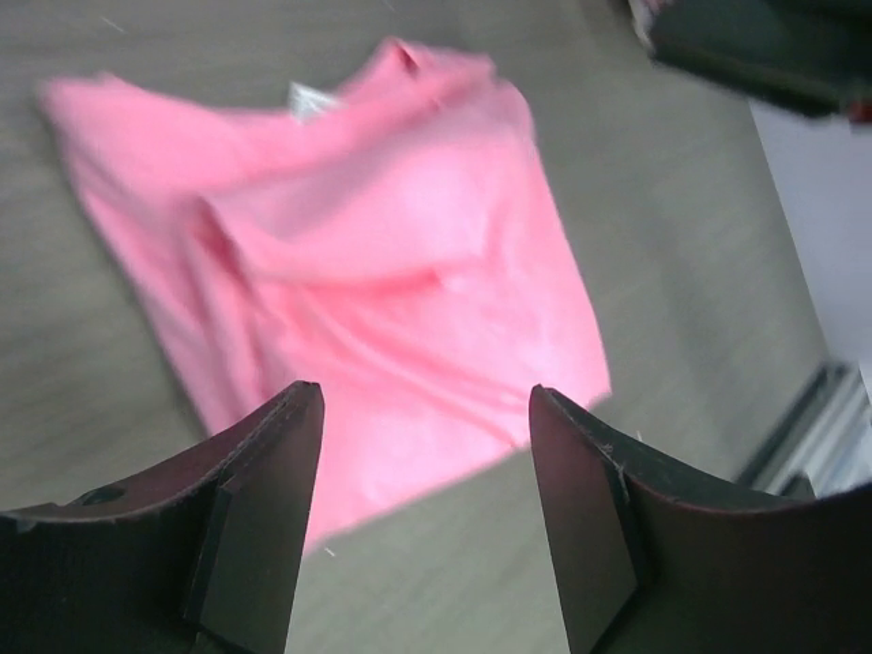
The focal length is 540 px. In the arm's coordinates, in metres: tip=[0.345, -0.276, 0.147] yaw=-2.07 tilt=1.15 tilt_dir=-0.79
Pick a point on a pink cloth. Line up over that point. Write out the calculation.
Pink cloth: pixel (371, 251)
Going straight down, the gripper lands at: (281, 411)
Error right in the image ~ 0.025 m
Error up in the image ~ 0.073 m
Image right, in the arm's axes = (cos(yaw), sin(yaw)) = (cos(-2.07), sin(-2.07)) = (-0.479, -0.878)
Image up, in the arm's axes = (-sin(yaw), cos(yaw)) = (0.878, -0.479)
Move = error right * image right + error up * image up = 0.025 * (-0.479, -0.878) + 0.073 * (0.878, -0.479) = (0.052, -0.057) m
New position = tip + move = (0.345, -0.276) + (0.052, -0.057) = (0.397, -0.333) m
Distance to move = sqrt(0.052**2 + (-0.057)**2) = 0.077 m
Already lined up (within 0.02 m)? 0.077 >= 0.02, so no
